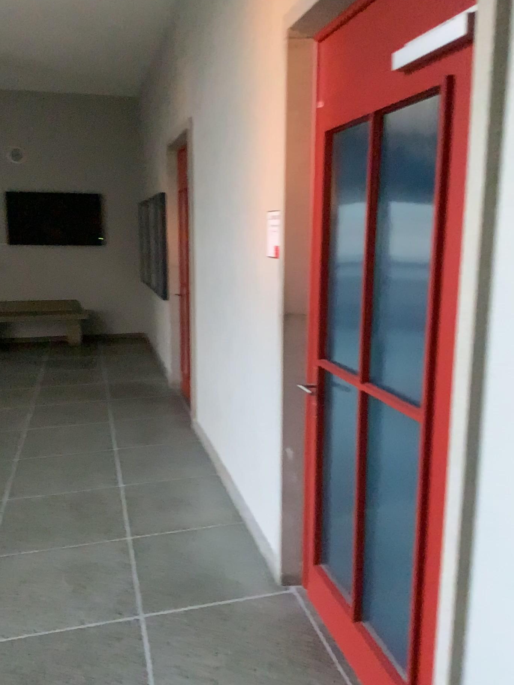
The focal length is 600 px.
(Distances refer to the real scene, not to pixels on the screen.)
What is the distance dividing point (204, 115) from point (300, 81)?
6.71 feet

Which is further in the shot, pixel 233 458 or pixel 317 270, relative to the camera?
pixel 233 458

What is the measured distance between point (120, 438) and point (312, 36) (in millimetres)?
3287

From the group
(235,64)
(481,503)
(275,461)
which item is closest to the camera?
(481,503)

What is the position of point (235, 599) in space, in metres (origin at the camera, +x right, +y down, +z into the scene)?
(-0.09, 1.13, 2.65)

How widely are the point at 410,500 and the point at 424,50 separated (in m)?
1.31

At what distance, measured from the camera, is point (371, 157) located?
1.95 meters

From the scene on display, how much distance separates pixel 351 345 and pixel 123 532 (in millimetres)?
1647

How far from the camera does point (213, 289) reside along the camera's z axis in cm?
425

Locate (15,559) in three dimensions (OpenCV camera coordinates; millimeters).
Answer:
(-1188, 1073, 2958)

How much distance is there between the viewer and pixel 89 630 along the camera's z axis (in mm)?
2448

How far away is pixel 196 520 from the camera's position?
132 inches

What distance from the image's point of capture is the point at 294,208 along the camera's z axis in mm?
2560

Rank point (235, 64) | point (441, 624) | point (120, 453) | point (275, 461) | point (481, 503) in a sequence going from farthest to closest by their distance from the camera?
1. point (120, 453)
2. point (235, 64)
3. point (275, 461)
4. point (441, 624)
5. point (481, 503)

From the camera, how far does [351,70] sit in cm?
208

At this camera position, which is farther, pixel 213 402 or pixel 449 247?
pixel 213 402

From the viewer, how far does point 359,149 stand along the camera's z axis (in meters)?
2.40

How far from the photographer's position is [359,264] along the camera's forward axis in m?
2.39

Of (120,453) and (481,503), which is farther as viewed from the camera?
(120,453)

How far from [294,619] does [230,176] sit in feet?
8.04

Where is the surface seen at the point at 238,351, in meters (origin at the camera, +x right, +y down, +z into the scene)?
(-0.11, 0.05, 3.57)

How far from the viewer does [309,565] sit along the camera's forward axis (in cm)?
272

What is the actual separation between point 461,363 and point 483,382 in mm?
125
